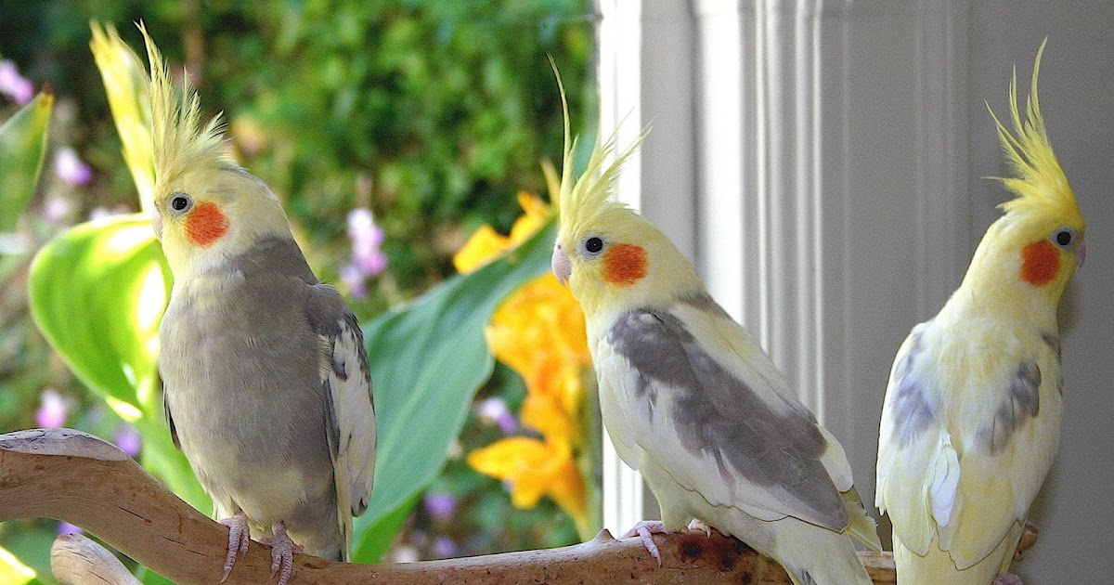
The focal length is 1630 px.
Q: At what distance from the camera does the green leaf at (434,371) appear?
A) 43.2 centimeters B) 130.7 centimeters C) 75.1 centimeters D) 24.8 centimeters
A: C
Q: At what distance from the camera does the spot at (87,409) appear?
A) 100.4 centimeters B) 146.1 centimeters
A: A
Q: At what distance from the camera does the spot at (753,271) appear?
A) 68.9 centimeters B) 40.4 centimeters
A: A
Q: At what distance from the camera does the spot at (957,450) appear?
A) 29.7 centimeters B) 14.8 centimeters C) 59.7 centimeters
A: C
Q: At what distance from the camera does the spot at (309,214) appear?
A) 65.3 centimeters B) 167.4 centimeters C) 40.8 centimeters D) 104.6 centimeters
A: D
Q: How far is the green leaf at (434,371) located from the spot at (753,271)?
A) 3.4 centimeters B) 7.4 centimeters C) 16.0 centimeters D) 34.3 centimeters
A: C
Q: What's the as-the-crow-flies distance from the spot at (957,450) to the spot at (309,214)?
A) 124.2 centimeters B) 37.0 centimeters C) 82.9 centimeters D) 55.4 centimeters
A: D
